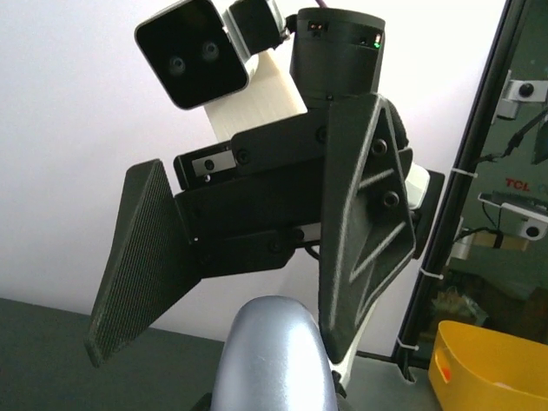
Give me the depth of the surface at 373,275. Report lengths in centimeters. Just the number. 13.5
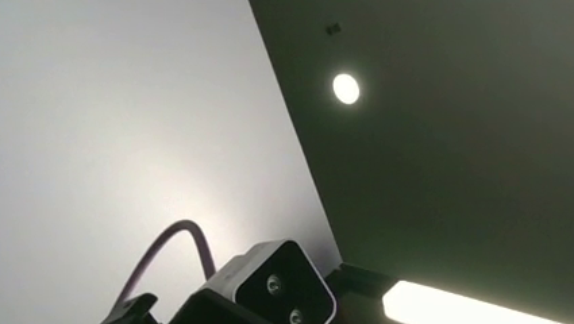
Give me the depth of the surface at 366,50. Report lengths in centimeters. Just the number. 220.8
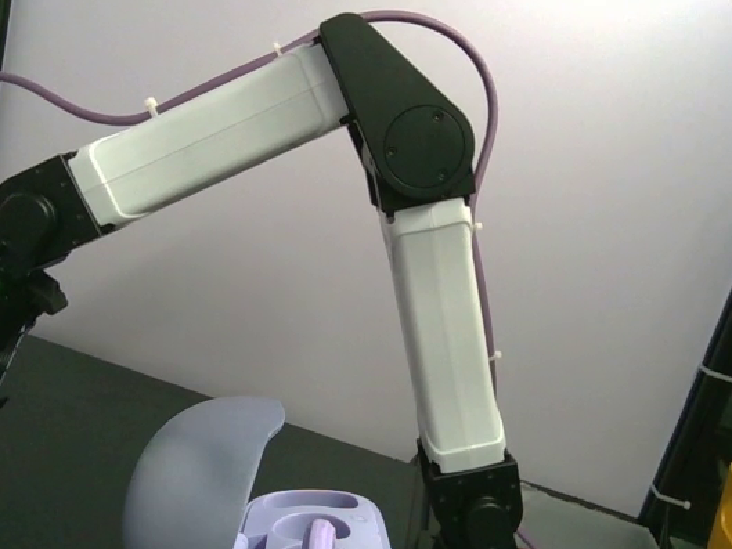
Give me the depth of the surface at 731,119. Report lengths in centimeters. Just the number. 71.3
